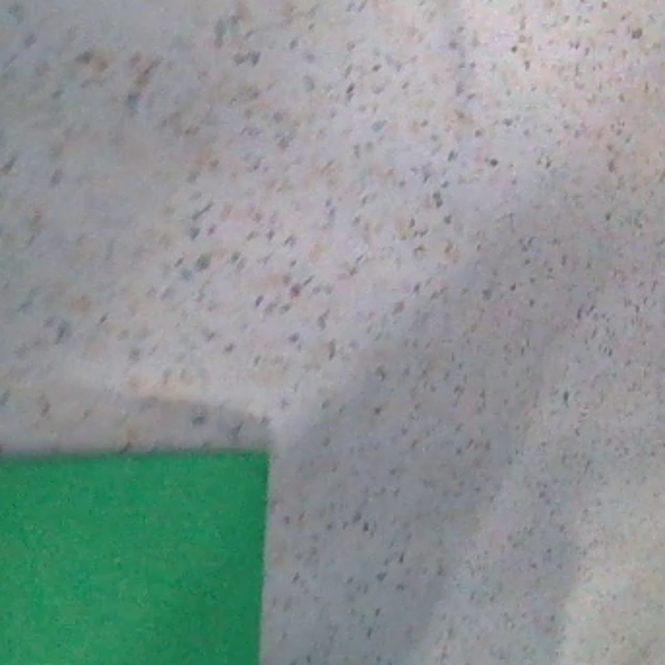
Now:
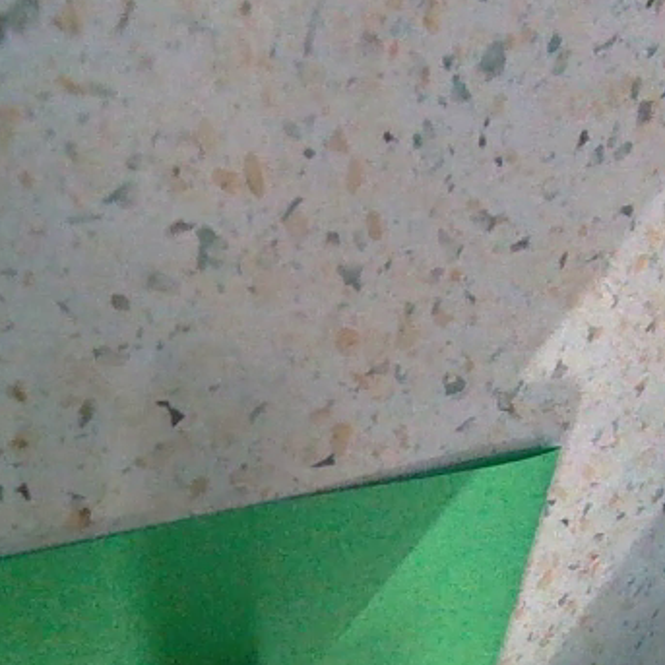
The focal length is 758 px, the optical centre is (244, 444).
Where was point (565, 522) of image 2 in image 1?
[287, 520]
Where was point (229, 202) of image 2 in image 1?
[75, 315]
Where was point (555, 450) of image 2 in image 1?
[269, 469]
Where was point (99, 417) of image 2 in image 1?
[11, 404]
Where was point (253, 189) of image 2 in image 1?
[86, 310]
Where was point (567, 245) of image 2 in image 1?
[259, 353]
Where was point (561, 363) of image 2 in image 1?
[266, 418]
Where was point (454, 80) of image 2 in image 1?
[183, 271]
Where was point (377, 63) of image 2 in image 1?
[144, 262]
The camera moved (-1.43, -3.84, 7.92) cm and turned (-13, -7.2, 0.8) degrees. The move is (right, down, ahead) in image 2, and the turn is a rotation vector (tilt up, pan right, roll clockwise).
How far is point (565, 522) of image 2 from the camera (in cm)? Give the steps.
In image 1: (287, 520)
Lens distortion: small
Corrected for the turn = (287, 520) rotated by (13, 7.2, -0.8) degrees = (384, 346)
Parallax in x = 384 - 565 = -181 px
Pixels from centre = 384 - 244 = 140 px
Depth = (focal length * move right - pixels from centre * move ahead) / parallax = (758 * (-1.43) - 140 * 7.92) / (-181) = (-1083.94 - 1108.8) / (-181) = -2192.74 / (-181) = 12.1 cm
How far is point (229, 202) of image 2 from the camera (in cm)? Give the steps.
In image 1: (75, 315)
Lens distortion: small
Corrected for the turn = (75, 315) rotated by (13, 7.2, -0.8) degrees = (162, 134)
Parallax in y = 134 - 202 = -68 px
Pixels from centre = 134 - 444 = -310 px
Depth = (focal length * move down - pixels from centre * move ahead) / parallax = (758 * (-3.84) - (-310) * 7.92) / (-68) = (-2910.72 - (-2455.2)) / (-68) = -455.52 / (-68) = 6.7 cm
